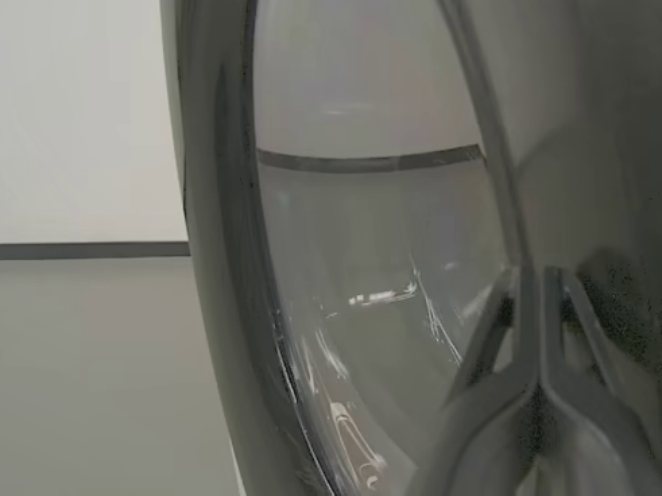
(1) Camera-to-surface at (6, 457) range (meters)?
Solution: Somewhere near 0.950 meters.
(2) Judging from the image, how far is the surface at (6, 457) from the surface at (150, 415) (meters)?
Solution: ~0.161 meters
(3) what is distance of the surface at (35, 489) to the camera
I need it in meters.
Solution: 0.880 meters or so.
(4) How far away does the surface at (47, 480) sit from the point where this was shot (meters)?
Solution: Approximately 0.894 meters.
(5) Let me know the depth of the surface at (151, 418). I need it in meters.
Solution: Close to 0.975 meters.
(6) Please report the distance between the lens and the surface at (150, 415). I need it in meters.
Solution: 0.982 meters.
